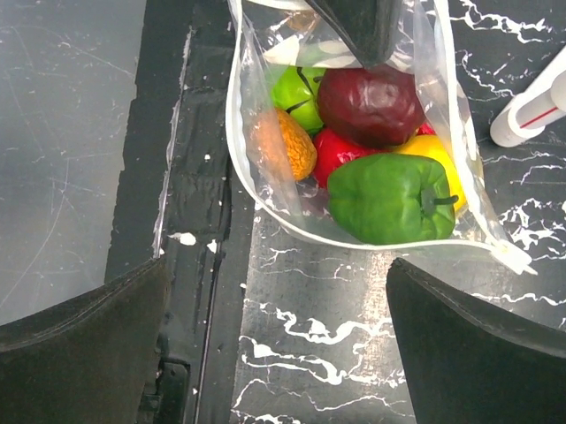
Who's closer to the camera, the spot at (342, 82) or the spot at (477, 359)? Reply in plain English.
Looks like the spot at (477, 359).
Looking at this photo, what's the depth of the spot at (400, 387)? Answer in metres. Roughly is fine. Reply in plain English.
About 0.38 m from the camera.
For the log: distance between the spot at (342, 82) and the spot at (477, 359)? Answer in metres. Roughly is fine. Reply in plain English.
About 0.23 m apart.
distance from the spot at (400, 387) to the spot at (55, 99)? Answer in metres. Roughly is fine. Reply in plain English.
Roughly 0.49 m.
